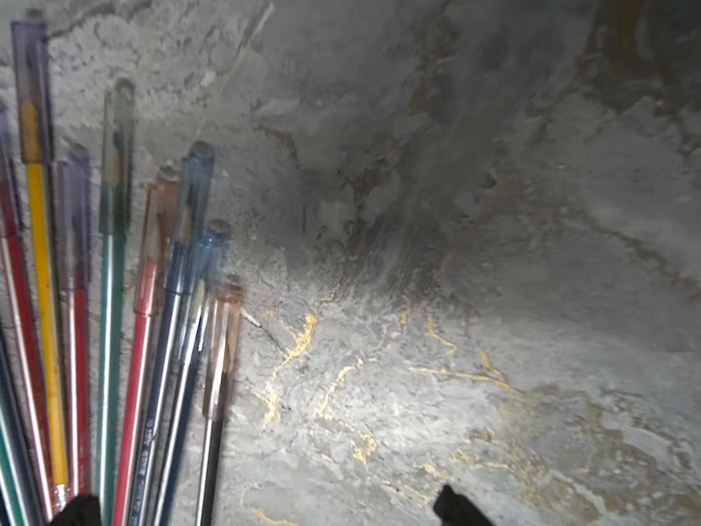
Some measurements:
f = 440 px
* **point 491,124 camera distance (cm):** 15
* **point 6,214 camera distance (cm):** 15
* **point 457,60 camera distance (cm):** 14
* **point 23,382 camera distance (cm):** 17
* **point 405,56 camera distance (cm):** 14
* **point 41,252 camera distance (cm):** 16
